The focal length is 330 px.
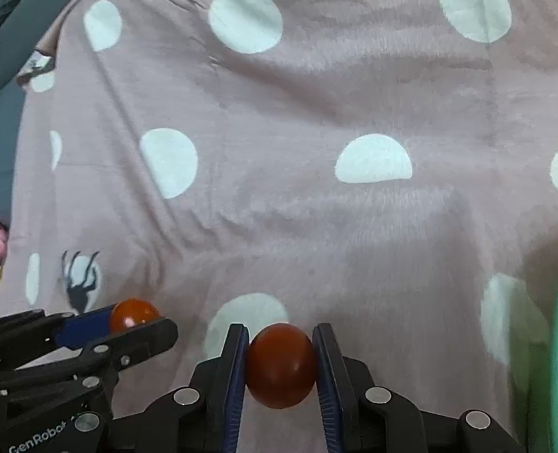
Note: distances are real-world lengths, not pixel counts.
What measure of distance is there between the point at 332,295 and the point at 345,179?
0.10 metres

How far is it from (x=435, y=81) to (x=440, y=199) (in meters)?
0.11

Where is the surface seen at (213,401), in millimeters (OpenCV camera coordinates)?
(-17, 44, 75)

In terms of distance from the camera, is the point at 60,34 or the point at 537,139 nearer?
the point at 537,139

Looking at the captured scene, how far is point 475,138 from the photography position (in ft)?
0.84

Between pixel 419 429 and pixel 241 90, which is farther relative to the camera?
pixel 241 90

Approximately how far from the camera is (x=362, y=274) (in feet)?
0.76

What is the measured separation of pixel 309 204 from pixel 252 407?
159 mm

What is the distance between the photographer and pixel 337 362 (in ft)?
0.29

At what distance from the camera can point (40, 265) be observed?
1.162ft

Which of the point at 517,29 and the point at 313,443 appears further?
the point at 517,29

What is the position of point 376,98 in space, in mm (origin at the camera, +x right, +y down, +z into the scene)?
(85, -113, 268)

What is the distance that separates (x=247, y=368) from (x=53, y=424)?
0.07m

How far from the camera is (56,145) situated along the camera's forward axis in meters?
0.33

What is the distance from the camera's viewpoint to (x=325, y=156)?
0.981ft

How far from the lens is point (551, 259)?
0.18 metres

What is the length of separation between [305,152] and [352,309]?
15.4 centimetres

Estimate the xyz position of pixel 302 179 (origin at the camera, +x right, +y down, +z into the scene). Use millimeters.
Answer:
(20, -41, 287)

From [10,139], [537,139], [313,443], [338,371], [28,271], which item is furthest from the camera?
[10,139]

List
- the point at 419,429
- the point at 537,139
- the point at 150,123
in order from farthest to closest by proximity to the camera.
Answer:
the point at 150,123
the point at 537,139
the point at 419,429

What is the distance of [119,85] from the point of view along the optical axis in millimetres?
310

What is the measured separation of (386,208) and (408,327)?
0.301ft

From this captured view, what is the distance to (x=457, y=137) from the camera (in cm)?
26.2
